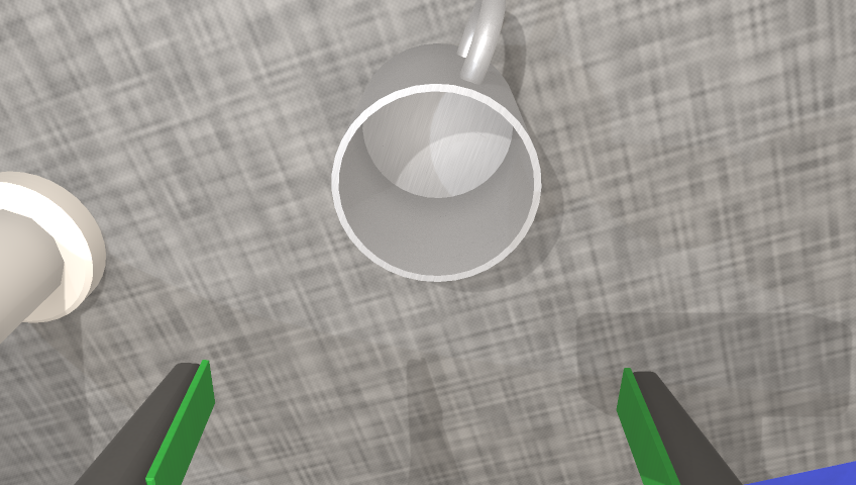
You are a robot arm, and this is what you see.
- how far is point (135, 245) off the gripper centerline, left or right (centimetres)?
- Around 17.1 cm left.
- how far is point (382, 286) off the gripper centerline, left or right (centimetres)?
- Around 2.5 cm left.
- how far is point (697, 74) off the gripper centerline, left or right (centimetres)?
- Around 14.4 cm right.
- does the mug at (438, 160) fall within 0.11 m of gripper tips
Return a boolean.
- false
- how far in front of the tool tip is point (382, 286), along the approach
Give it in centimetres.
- 23.8 cm in the pointing direction.
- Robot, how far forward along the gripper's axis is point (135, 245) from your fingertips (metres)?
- 0.242 m more.
